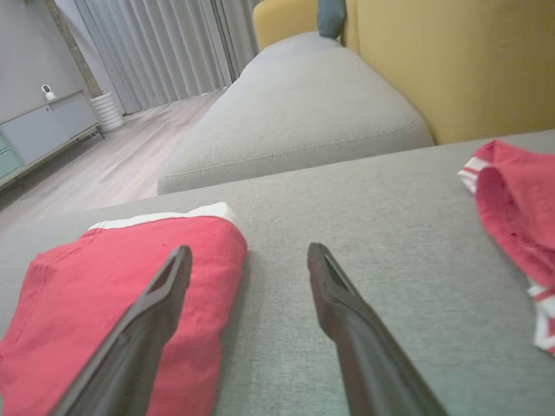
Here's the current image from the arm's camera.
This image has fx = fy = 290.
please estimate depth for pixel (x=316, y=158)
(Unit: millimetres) 539 millimetres.
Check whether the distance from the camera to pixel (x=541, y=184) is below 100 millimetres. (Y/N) N.
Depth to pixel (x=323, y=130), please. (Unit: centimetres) 55.4 centimetres.
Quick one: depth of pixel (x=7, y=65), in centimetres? 224.8 centimetres.
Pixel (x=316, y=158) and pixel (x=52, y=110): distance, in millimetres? 2716 millimetres.
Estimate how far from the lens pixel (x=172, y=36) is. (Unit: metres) 3.313 metres.
